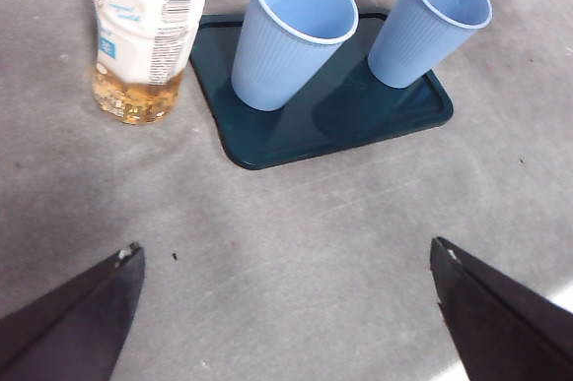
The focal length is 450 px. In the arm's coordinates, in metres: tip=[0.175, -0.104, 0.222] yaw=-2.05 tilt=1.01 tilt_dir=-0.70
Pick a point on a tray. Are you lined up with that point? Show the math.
Tray: at (345, 108)
Where the gripper would land, going straight down: (187, 373)
Gap right in the picture ≈ 0.121 m
Gap up in the picture ≈ 0.233 m
Picture right, in the arm's axes = (cos(yaw), sin(yaw)) = (cos(-2.05), sin(-2.05)) = (-0.461, -0.887)
Picture up, in the arm's axes = (-sin(yaw), cos(yaw)) = (0.887, -0.461)
Move = gap right × picture right + gap up × picture up = 0.121 × (-0.461, -0.887) + 0.233 × (0.887, -0.461) = (0.151, -0.215) m
Target = tip + move = (0.175, -0.104) + (0.151, -0.215) = (0.326, -0.319) m
Length of the move = √(0.151² + (-0.215)²) = 0.263 m
Lined up (within 0.02 m)? 0.263 ≥ 0.02, so no
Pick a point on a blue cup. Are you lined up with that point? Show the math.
Blue cup: at (424, 28)
Where the gripper would land, going straight down: (187, 373)
Gap right in the picture ≈ 0.162 m
Gap up in the picture ≈ 0.268 m
Picture right, in the arm's axes = (cos(yaw), sin(yaw)) = (cos(-2.05), sin(-2.05)) = (-0.461, -0.887)
Picture up, in the arm's axes = (-sin(yaw), cos(yaw)) = (0.887, -0.461)
Move = gap right × picture right + gap up × picture up = 0.162 × (-0.461, -0.887) + 0.268 × (0.887, -0.461) = (0.163, -0.267) m
Target = tip + move = (0.175, -0.104) + (0.163, -0.267) = (0.338, -0.371) m
Length of the move = √(0.163² + (-0.267)²) = 0.313 m
Lined up (within 0.02 m)? 0.313 ≥ 0.02, so no
